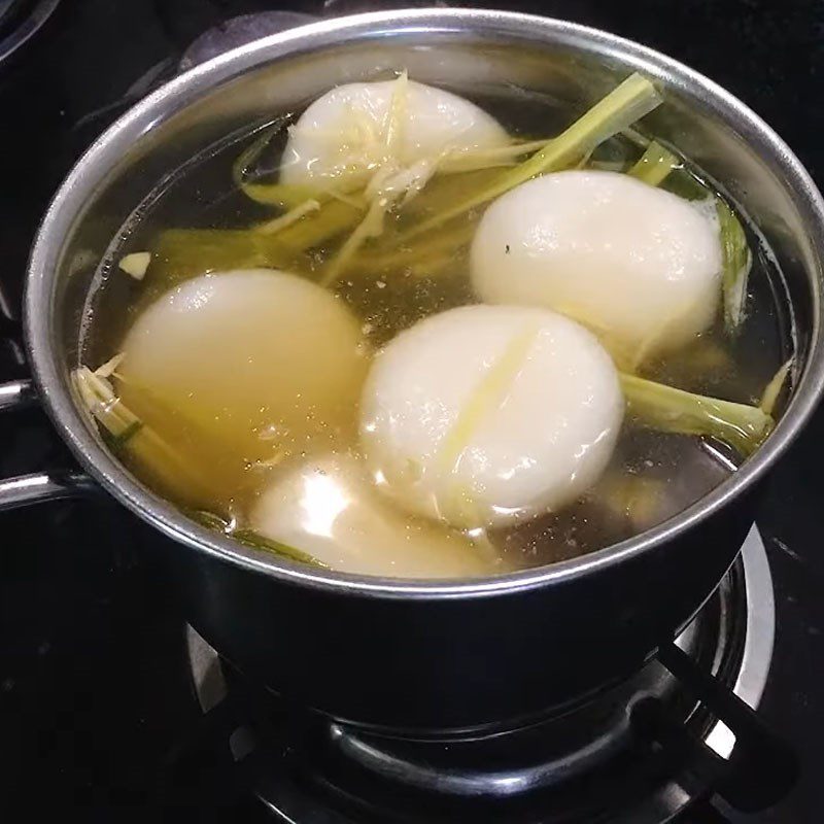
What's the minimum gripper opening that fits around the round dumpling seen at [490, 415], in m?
0.057 m
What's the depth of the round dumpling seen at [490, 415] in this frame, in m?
0.356 m
